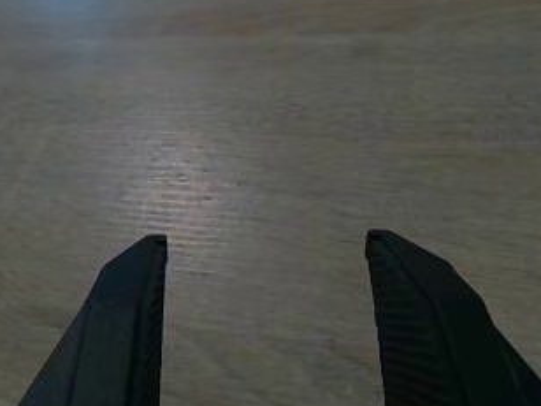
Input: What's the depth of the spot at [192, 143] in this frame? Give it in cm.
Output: The camera is 29.3 cm from the spot at [192, 143].
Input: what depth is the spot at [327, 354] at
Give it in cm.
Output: Maybe 21.9 cm.
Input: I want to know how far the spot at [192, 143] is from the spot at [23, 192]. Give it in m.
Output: About 0.073 m, straight-line.
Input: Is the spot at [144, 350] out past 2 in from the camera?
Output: yes
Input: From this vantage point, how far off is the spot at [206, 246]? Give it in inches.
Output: Around 10.0 in.
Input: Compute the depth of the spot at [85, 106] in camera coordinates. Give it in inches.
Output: Roughly 12.6 in from the viewpoint.
